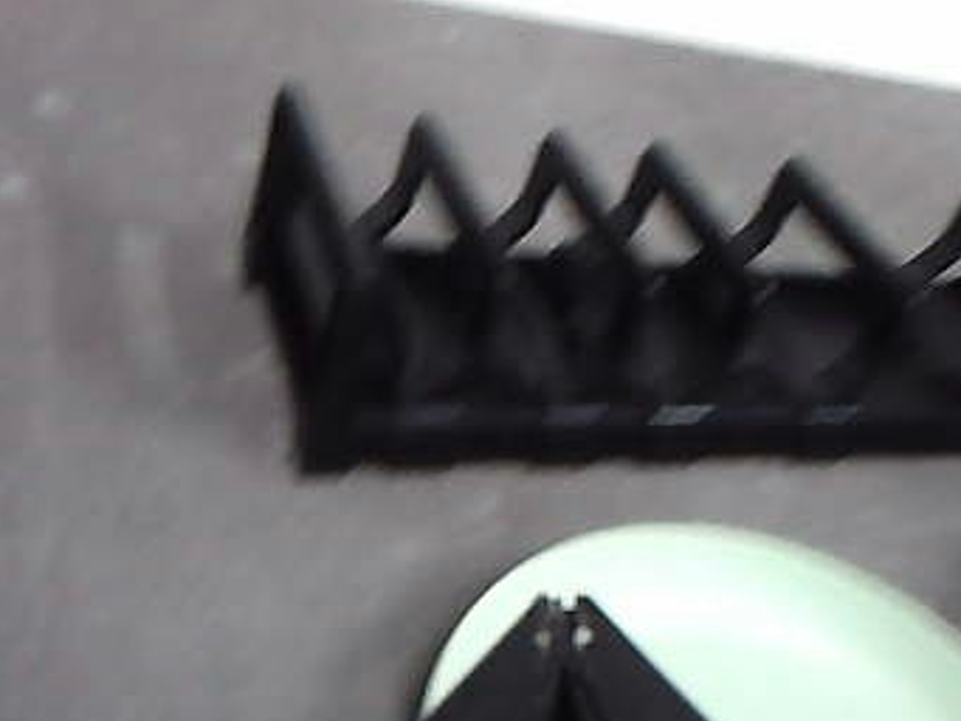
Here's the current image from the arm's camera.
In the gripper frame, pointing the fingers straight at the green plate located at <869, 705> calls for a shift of 9.6 cm right and 16.3 cm down.
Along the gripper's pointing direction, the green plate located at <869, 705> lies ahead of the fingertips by 22.5 cm.
